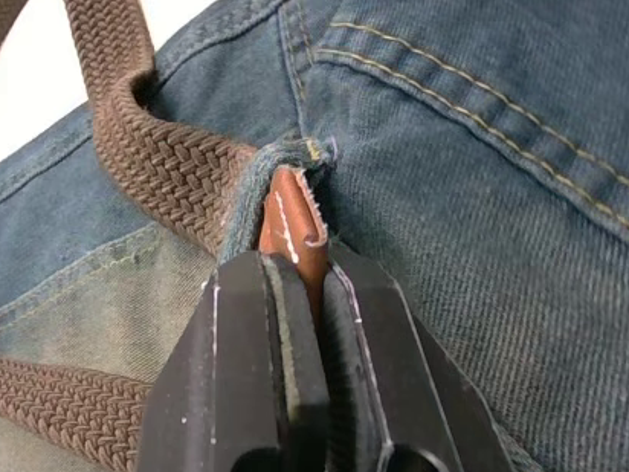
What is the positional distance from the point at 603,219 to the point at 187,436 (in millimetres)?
72

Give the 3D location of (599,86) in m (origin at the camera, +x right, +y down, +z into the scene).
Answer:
(0.045, -0.024, 0.102)

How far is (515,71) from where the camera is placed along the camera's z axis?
107 mm

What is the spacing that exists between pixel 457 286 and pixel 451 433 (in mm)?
42

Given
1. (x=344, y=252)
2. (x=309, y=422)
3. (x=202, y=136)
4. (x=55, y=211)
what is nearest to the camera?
(x=309, y=422)

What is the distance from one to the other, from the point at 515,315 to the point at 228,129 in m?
0.082

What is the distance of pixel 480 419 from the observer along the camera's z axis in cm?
6.4

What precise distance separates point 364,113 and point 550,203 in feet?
0.120

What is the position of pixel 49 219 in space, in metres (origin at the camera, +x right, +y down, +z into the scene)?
(-0.086, -0.006, 0.188)

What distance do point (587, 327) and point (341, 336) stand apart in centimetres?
4.3

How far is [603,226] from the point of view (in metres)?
0.096

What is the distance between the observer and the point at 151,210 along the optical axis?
0.142m

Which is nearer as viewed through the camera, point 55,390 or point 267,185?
point 267,185

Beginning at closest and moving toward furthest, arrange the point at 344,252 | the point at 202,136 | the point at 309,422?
1. the point at 309,422
2. the point at 344,252
3. the point at 202,136

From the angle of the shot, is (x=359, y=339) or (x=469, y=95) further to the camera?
(x=469, y=95)

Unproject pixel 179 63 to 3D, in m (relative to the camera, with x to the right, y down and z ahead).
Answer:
(-0.038, -0.047, 0.165)

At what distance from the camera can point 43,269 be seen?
0.589 feet

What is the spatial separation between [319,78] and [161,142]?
41 millimetres

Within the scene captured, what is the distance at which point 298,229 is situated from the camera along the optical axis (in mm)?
87

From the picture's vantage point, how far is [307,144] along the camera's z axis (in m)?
0.112

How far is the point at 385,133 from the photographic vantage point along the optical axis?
110 mm

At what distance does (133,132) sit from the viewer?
0.478 ft

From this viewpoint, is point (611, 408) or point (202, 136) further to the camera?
point (202, 136)
